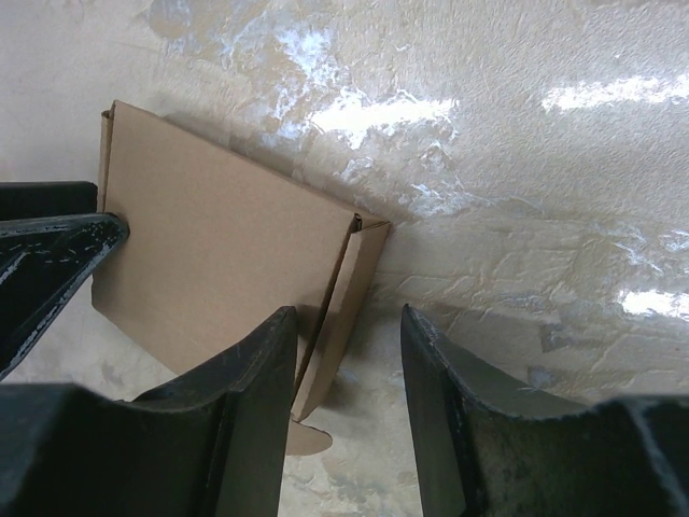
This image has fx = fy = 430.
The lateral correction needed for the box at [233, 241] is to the left.
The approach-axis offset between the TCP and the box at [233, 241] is 2.6 centimeters.
